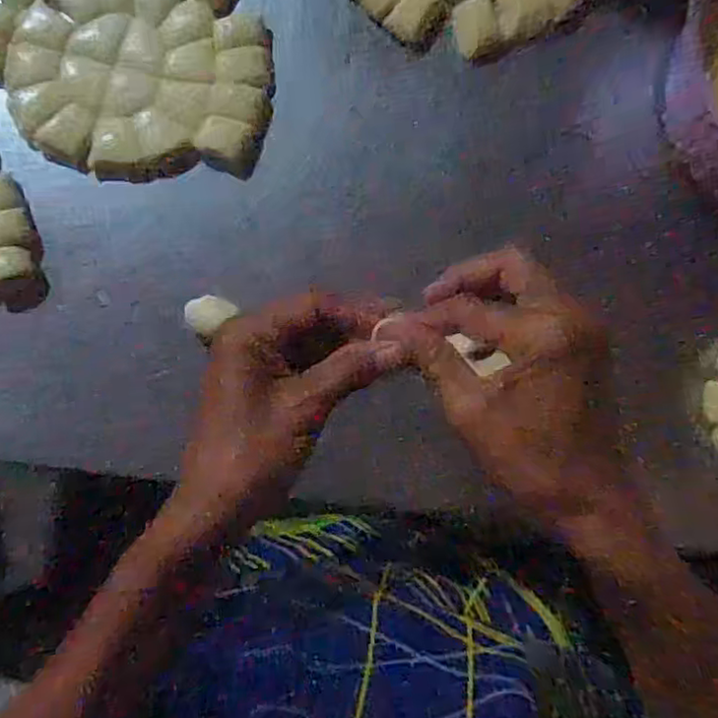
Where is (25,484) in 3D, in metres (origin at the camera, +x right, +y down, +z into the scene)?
(-0.231, 0.085, 0.433)

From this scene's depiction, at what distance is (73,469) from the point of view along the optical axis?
445 millimetres

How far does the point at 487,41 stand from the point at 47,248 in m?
0.389

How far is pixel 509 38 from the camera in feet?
1.695

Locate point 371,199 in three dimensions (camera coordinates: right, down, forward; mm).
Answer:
(8, -126, 499)

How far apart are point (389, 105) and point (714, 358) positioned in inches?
12.65

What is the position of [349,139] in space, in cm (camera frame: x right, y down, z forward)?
(-1.0, -17.8, 51.0)

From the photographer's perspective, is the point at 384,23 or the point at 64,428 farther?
the point at 384,23

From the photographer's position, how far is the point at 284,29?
1.667ft

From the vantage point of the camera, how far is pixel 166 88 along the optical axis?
486mm

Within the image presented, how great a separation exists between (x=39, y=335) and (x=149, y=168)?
155 millimetres

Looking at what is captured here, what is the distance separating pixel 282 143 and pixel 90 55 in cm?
16.7

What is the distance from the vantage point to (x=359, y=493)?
1.198ft

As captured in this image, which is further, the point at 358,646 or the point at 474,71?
the point at 474,71

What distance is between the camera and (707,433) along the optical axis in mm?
539

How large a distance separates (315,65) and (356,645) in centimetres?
42.1

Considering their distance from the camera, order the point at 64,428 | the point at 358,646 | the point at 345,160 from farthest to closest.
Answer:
the point at 345,160
the point at 64,428
the point at 358,646

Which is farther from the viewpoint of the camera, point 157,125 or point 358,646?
point 157,125

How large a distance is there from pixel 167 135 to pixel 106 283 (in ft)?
0.416

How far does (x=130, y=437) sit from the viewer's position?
0.460 metres

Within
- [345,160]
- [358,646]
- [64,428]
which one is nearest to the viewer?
[358,646]

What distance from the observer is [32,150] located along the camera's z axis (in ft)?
1.571

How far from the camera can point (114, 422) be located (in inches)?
18.17
